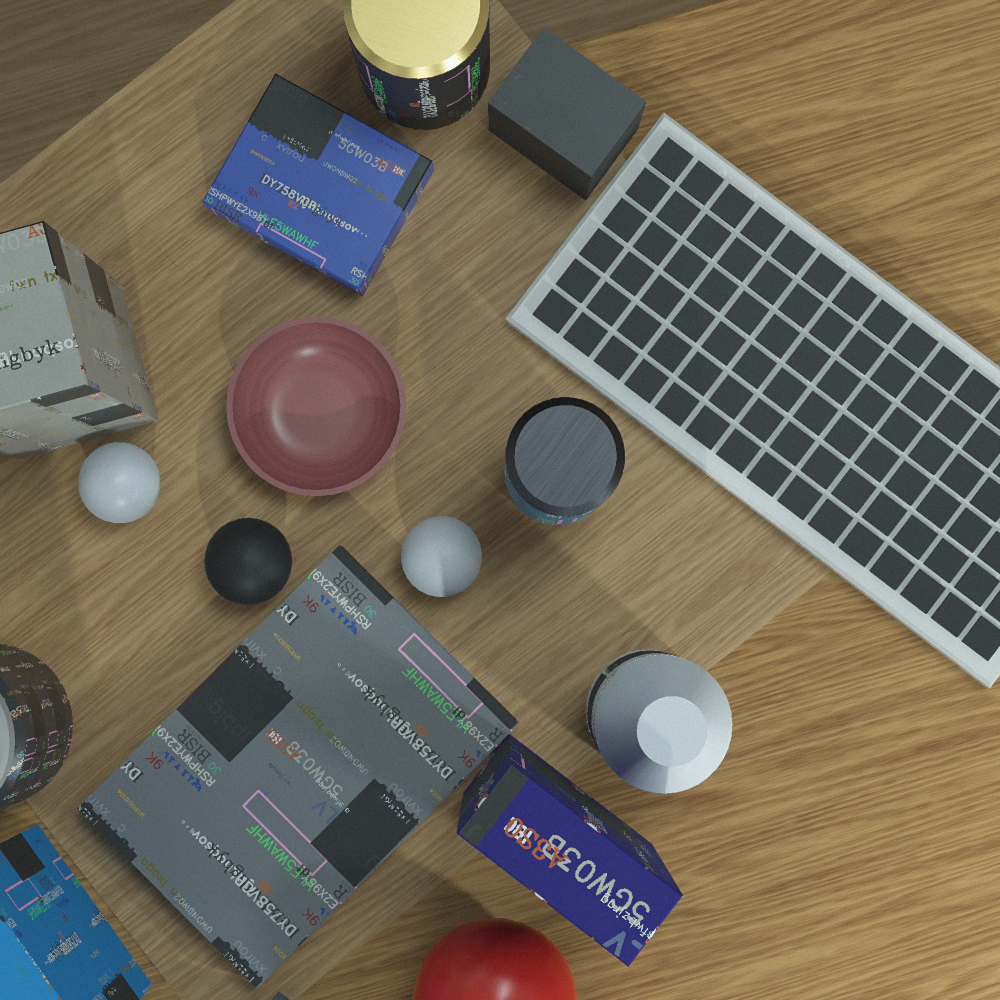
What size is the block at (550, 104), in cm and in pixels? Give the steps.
True span ≈ 6.5 cm
Opposite edges: (509, 74), (619, 153)
Span in pixels = √((619 − 509)² + (153 − 74)²) = 135 px
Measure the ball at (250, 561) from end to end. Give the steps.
True span ≈ 4.2 cm
Opposite edges: (204, 561), (291, 561)
Span in pixels = 291 − 204 = 87 px
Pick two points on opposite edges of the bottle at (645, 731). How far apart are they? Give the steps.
True span ≈ 6.1 cm
Opposite edges: (610, 767), (706, 671)
Span in pixels = √((706 − 610)² + (767 − 671)²) = 136 px
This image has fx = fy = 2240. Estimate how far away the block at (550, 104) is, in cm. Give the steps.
Distance = focal length × true span / span in pixels = 2240 × 6.5 / 135 = 107.9 cm
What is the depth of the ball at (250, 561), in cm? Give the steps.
Distance = focal length × true span / span in pixels = 2240 × 4.2 / 87 = 108.1 cm
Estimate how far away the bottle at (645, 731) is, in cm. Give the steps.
Distance = focal length × true span / span in pixels = 2240 × 6.1 / 136 = 100.5 cm
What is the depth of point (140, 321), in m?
1.124
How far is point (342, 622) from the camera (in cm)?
110.0
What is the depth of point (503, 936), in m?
1.058
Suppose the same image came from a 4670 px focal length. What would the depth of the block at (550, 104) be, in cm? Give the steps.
Distance = focal length × true span / span in pixels = 4670 × 6.5 / 135 = 224.9 cm
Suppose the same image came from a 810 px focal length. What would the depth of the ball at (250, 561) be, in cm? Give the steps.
Distance = focal length × true span / span in pixels = 810 × 4.2 / 87 = 39.1 cm
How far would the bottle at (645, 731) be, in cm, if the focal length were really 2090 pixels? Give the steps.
Distance = focal length × true span / span in pixels = 2090 × 6.1 / 136 = 93.7 cm
